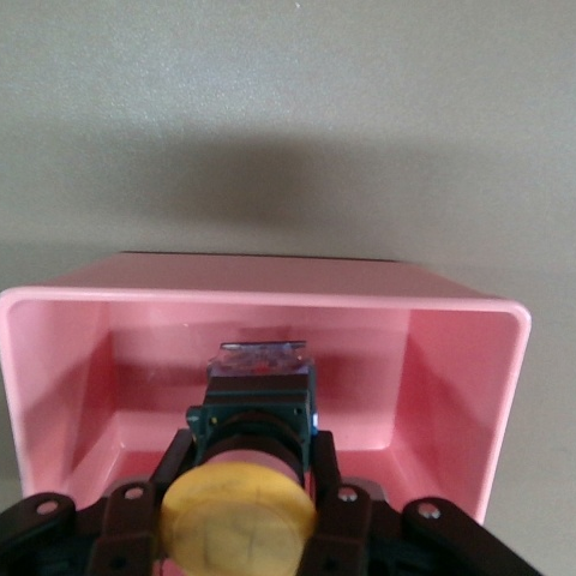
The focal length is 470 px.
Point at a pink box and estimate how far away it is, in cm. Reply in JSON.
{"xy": [107, 345], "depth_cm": 19.2}
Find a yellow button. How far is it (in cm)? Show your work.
Location: (238, 519)
Endpoints: (160, 519), (315, 519)
Size in the image = 315 - 160 = 155 px
Actual size ≈ 3.6 cm
Depth = focal length · actual size / size in the image = 470 · 3.6 / 155 = 10.9 cm
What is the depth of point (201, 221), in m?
0.19
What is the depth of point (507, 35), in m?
0.18
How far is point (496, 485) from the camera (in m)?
0.24
